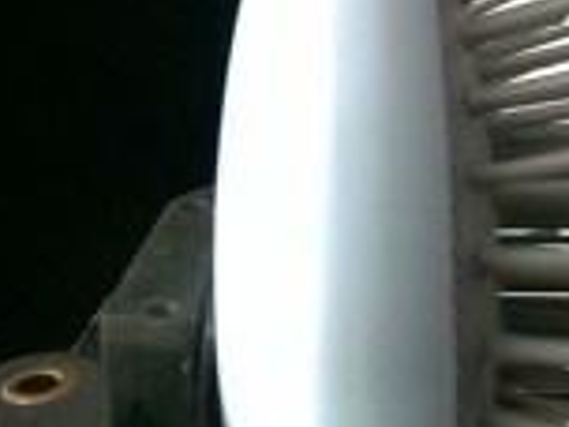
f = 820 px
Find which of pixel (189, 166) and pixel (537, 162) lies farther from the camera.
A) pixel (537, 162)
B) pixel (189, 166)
B) pixel (189, 166)
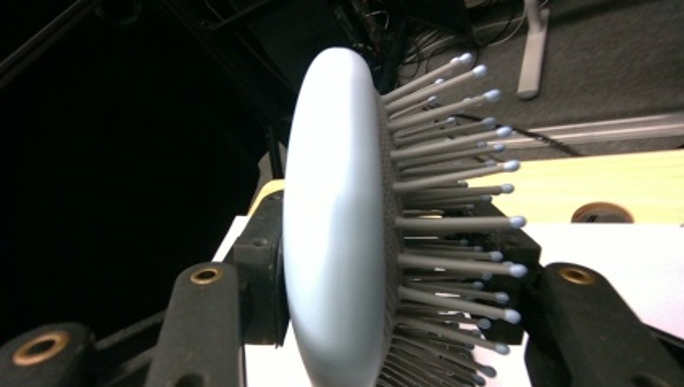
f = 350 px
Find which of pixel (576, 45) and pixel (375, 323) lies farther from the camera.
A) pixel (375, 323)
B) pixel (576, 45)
B) pixel (576, 45)
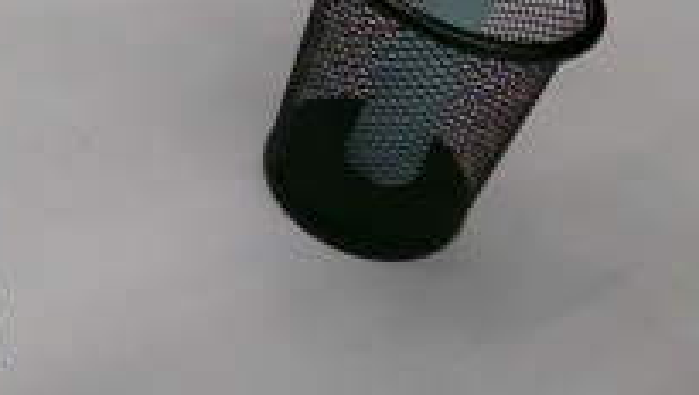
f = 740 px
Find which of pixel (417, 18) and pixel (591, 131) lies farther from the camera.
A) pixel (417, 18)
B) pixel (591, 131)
B) pixel (591, 131)
